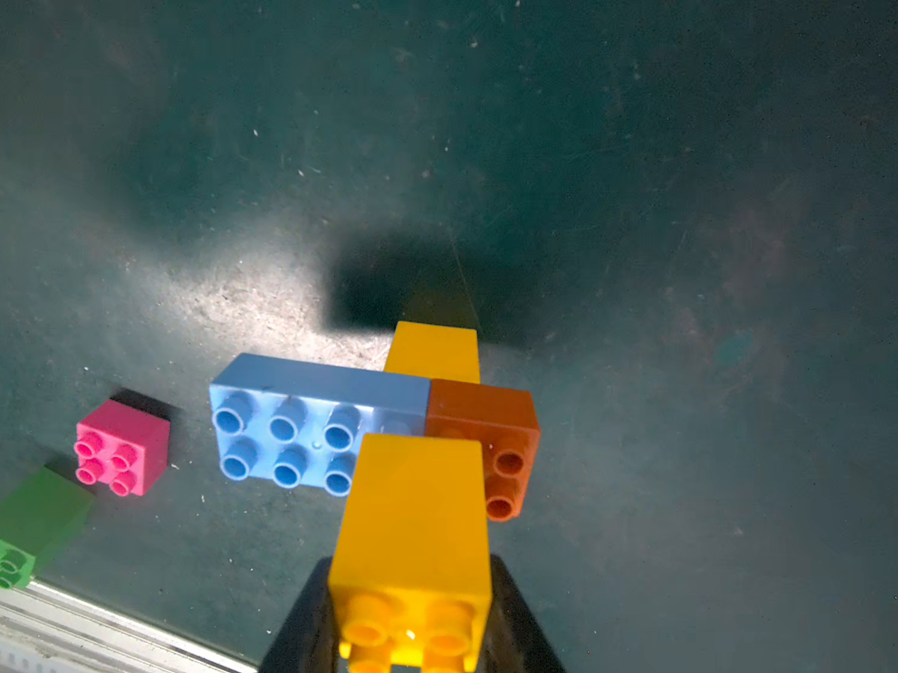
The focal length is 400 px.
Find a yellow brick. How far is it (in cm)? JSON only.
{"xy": [410, 588], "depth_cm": 7.2}
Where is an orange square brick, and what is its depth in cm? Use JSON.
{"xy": [482, 413], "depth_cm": 10.7}
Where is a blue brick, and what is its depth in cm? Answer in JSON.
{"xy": [295, 413], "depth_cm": 10.8}
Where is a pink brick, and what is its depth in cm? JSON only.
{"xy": [123, 438], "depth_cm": 18.7}
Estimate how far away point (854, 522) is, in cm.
17.9
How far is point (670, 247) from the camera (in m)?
0.142
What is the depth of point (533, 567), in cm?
21.5
